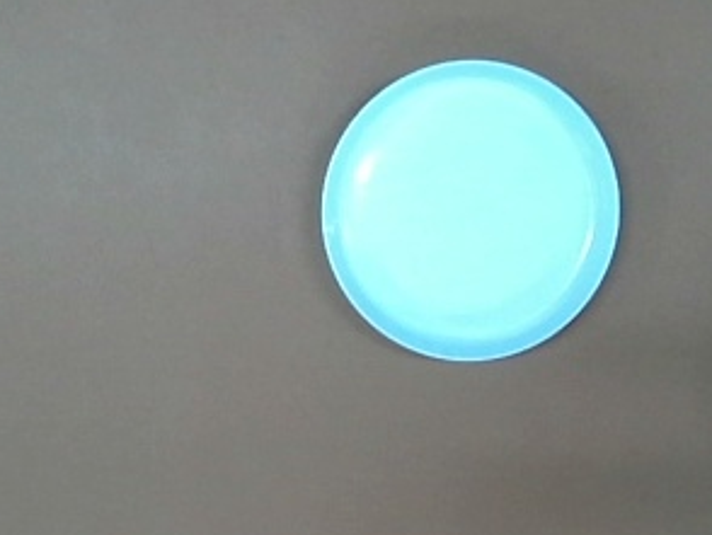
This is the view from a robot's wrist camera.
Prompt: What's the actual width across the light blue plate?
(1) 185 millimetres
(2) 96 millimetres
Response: (1) 185 millimetres

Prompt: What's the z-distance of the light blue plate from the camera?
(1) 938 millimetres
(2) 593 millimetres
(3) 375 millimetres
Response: (2) 593 millimetres

